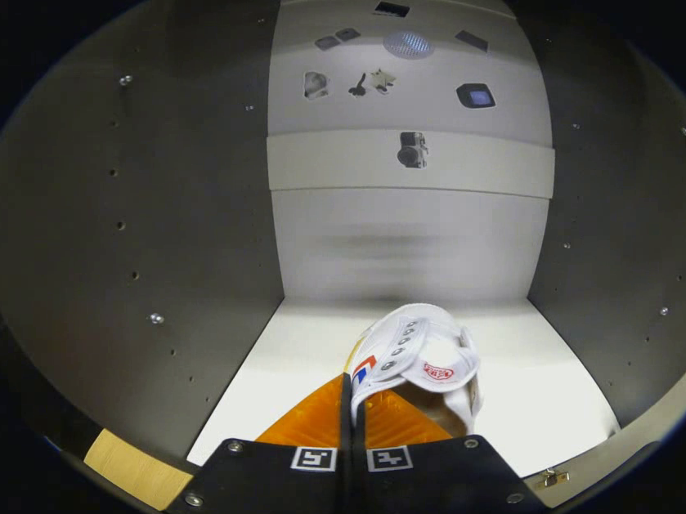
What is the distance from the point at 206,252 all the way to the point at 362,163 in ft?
0.616

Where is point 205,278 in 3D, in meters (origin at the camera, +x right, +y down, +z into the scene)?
(-0.105, 0.018, 0.185)

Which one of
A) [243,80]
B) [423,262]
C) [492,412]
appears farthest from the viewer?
[423,262]

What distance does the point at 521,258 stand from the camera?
28.8 cm

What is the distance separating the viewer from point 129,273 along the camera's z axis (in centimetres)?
11.1

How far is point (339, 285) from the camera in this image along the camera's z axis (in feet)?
1.091

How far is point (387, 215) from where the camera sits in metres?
0.290

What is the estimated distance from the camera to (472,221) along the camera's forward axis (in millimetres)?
279

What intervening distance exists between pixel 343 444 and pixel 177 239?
0.534 ft

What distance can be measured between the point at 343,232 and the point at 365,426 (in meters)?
0.246

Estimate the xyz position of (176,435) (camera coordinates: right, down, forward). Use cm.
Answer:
(-11.6, 13.7, 11.3)

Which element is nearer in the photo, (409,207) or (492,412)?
(492,412)

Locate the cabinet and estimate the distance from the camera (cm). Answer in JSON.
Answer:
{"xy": [152, 206], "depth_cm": 12.8}

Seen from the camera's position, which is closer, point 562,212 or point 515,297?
point 562,212

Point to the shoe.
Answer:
[426, 357]

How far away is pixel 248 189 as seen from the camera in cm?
24.8

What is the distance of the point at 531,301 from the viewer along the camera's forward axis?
29.8 centimetres

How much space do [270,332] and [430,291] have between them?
20.1cm

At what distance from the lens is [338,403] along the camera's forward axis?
10.4cm
